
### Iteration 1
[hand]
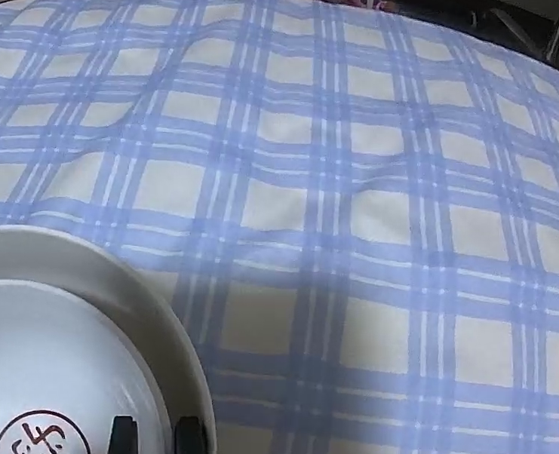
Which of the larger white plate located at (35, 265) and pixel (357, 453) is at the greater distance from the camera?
pixel (357, 453)

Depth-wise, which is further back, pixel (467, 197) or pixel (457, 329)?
pixel (467, 197)

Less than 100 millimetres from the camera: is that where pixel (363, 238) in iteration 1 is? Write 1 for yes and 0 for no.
0


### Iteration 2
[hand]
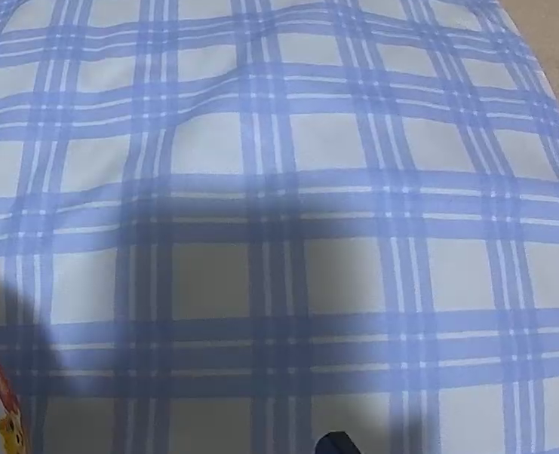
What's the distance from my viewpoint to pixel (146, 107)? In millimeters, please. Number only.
204

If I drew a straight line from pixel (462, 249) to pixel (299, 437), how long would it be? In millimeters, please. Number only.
99

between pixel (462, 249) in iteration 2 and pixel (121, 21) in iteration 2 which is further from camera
pixel (121, 21) in iteration 2

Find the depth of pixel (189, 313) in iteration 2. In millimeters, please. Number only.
165

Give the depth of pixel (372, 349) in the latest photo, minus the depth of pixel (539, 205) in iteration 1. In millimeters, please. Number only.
-64

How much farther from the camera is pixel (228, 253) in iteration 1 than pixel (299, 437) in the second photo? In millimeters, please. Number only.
51

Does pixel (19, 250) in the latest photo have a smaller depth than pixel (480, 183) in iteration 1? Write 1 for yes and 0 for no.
1

